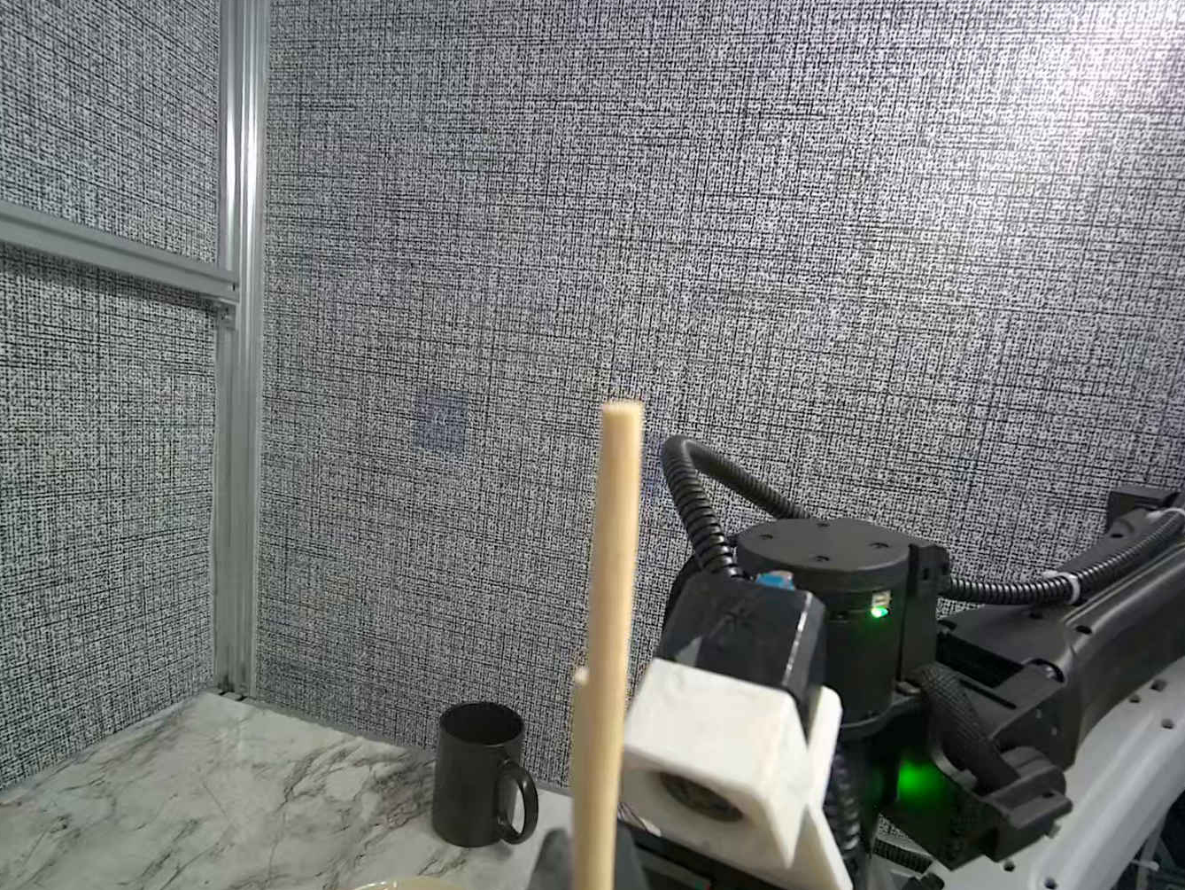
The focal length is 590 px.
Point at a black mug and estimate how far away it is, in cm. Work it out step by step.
Position in the image: (479, 749)
Edges: (435, 774), (528, 774)
Span in pixels = 528 - 435 = 93 px
True span ~ 8.3 cm
Depth = focal length * true span / span in pixels = 590 * 8.3 / 93 = 52.7 cm
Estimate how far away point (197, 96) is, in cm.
64.6
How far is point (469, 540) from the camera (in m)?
0.70
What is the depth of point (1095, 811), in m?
0.31
